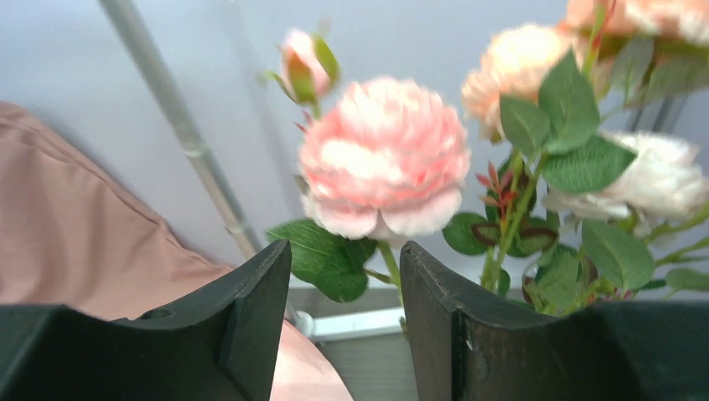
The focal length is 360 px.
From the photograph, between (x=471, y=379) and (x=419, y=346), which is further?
(x=419, y=346)

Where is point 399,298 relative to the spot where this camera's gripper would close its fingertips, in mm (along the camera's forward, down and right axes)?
(444, 136, 84)

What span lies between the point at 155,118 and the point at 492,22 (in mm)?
434

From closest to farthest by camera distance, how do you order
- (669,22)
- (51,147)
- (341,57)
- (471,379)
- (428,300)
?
(471,379) < (428,300) < (669,22) < (341,57) < (51,147)

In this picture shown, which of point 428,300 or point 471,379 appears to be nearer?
point 471,379

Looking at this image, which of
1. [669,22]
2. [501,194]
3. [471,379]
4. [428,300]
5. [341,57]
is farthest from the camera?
[341,57]

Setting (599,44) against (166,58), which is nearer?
(599,44)

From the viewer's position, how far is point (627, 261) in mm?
181

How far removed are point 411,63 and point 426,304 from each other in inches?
14.30

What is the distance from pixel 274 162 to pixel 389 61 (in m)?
0.212

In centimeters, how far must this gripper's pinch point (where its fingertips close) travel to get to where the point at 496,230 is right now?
13.9

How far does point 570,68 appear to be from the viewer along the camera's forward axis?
0.172 m

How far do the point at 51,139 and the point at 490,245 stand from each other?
1.885 ft

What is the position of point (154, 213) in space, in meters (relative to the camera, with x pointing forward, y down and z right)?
(0.602, 0.014, -0.328)

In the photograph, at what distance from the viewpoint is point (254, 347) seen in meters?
0.093

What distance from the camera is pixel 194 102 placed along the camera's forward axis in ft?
1.539

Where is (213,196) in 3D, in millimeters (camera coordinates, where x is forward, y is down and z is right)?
(358, -8, -136)

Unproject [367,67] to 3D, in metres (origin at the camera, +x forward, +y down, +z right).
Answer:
(0.414, -0.158, 0.020)

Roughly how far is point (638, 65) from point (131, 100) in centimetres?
53.1

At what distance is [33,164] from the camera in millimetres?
476

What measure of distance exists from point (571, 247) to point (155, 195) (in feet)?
1.896

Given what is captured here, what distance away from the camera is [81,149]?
53.4 cm

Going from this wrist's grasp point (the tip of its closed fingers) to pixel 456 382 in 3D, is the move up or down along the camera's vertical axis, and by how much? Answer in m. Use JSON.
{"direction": "down", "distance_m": 0.017}

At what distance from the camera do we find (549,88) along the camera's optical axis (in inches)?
7.09

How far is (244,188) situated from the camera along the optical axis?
1.809 ft

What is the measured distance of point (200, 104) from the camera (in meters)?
0.470

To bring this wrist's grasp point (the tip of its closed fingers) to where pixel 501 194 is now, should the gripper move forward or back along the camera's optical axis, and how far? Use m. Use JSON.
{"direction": "forward", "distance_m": 0.078}
